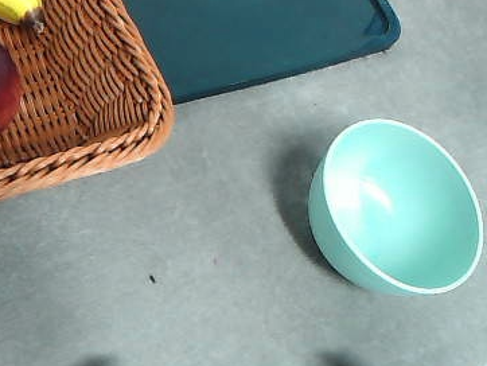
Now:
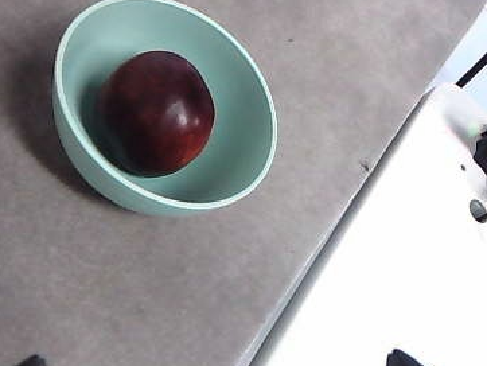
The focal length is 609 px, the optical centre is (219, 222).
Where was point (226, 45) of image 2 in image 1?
[453, 174]
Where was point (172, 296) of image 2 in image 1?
[356, 358]
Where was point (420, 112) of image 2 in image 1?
out of view
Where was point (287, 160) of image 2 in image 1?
[476, 283]
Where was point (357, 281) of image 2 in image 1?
out of view
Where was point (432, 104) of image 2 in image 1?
out of view
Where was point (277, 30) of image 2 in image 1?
out of view
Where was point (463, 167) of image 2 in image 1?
out of view
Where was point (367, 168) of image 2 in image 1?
out of view
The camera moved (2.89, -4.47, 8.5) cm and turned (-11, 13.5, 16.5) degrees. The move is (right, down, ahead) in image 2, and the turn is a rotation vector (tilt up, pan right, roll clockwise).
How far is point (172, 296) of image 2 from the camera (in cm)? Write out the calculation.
Match in image 1: (356, 358)
Lens distortion: small
Without the rotation = (356, 358) rotated by (11, -13.5, -16.5) degrees = (225, 216)
Shift in y = 216 - 296 = -80 px
Pixels from centre = 216 - 222 = -6 px
Depth = (focal length * move down - pixels from centre * move ahead) / shift = (609 * (-4.47) - (-6) * 8.5) / (-80) = (-2722.23 - (-51)) / (-80) = -2671.23 / (-80) = 33.4 cm
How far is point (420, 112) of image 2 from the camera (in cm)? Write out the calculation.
Match in image 1: out of view, so can't triangulate
Estimated depth ~ 49.3 cm
